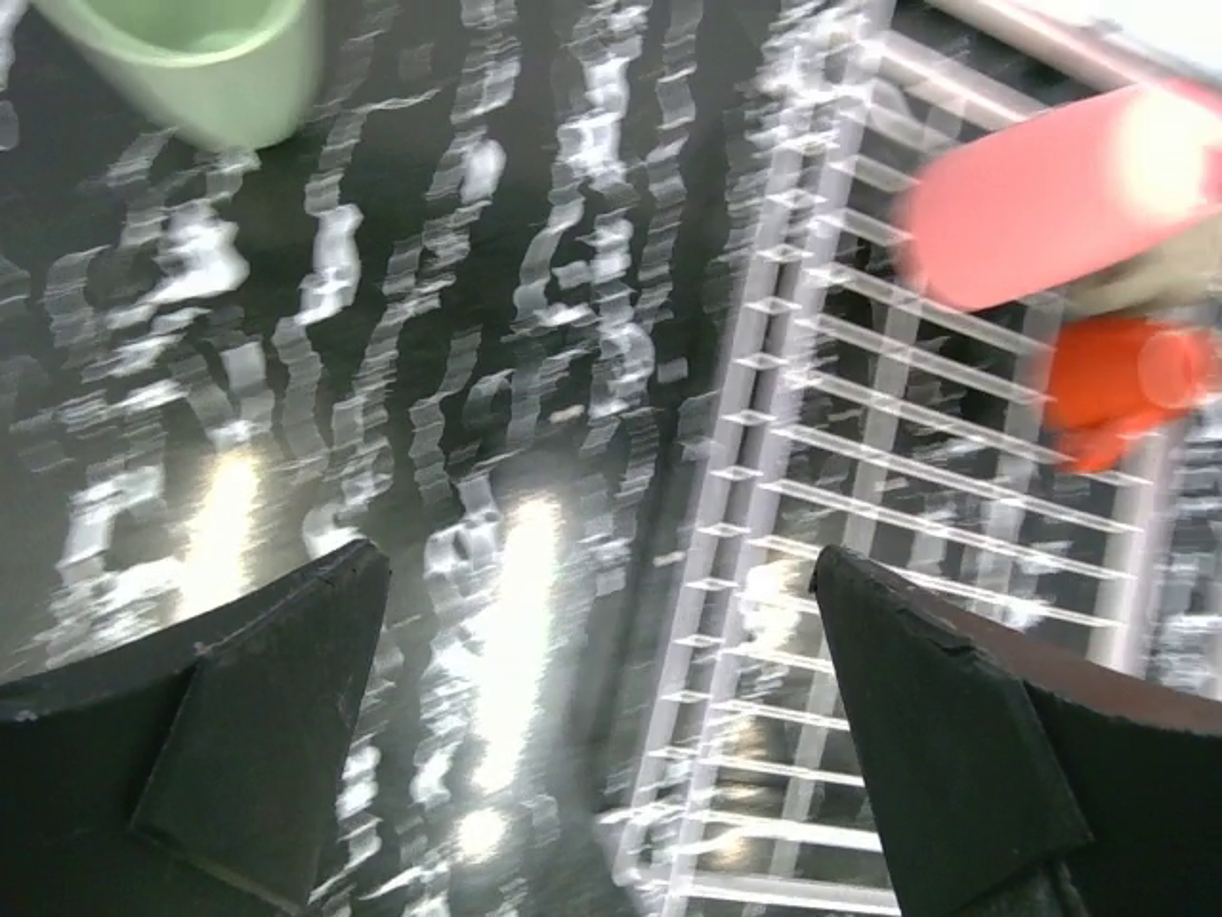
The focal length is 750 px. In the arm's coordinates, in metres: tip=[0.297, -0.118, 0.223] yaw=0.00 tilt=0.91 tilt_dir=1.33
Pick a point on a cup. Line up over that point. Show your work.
Cup: pixel (226, 71)
Where the gripper would land: (471, 506)
Gap right in the image ≈ -0.092 m
Gap up in the image ≈ 0.143 m
Image right, in the arm's axes = (cos(yaw), sin(yaw)) = (cos(0.00), sin(0.00)) = (1.000, 0.000)
Image up, in the arm's axes = (-sin(yaw), cos(yaw)) = (0.000, 1.000)
Move = gap right × image right + gap up × image up = -0.092 × (1.000, 0.000) + 0.143 × (0.000, 1.000) = (-0.092, 0.143) m
Target = tip + move = (0.297, -0.118) + (-0.092, 0.143) = (0.205, 0.025) m
Distance to move = √((-0.092)² + 0.143²) = 0.170 m
Lined up already (within 0.02 m)? 0.170 ≥ 0.02, so no
